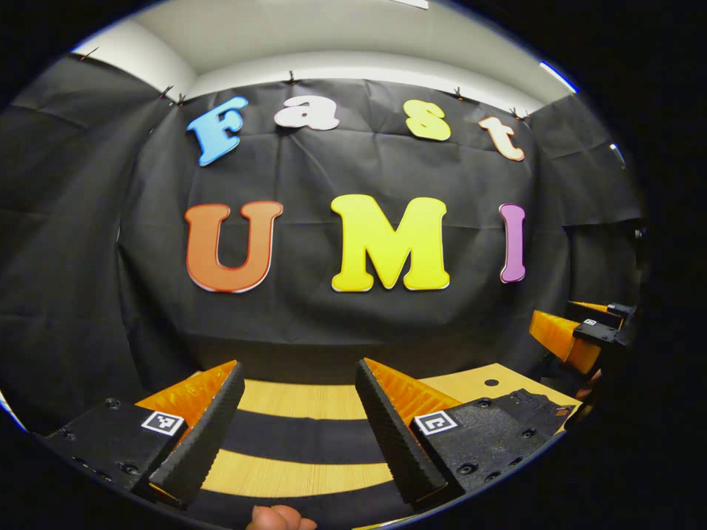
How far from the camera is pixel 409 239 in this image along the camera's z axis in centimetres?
62.2

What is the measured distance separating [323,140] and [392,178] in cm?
25.8

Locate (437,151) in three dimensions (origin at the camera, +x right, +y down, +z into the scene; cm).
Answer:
(30.0, -42.5, 67.5)

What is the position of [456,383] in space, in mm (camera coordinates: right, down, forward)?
(336, 400, 590)

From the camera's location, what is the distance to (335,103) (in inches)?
26.98

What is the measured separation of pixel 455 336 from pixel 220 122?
1.168 meters

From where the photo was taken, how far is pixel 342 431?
0.361 meters

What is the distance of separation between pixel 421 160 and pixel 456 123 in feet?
1.041

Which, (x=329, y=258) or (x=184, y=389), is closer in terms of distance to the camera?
(x=184, y=389)

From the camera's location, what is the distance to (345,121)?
0.671 m

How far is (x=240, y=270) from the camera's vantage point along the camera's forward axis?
22.18 inches

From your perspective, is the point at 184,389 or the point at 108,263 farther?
the point at 108,263

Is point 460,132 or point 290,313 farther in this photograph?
point 460,132

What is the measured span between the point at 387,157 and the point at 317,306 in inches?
21.17

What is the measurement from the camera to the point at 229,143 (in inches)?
25.06

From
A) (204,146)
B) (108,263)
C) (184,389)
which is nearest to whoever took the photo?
(184,389)

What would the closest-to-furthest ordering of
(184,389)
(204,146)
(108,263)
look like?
(184,389), (108,263), (204,146)

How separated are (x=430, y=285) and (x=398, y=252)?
0.134 metres

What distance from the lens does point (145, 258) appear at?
1.647 ft

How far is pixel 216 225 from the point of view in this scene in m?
0.575

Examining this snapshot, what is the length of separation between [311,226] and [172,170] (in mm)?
574

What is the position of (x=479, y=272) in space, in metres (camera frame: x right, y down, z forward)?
(0.386, 0.024, 0.643)

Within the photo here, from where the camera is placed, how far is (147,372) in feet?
1.540
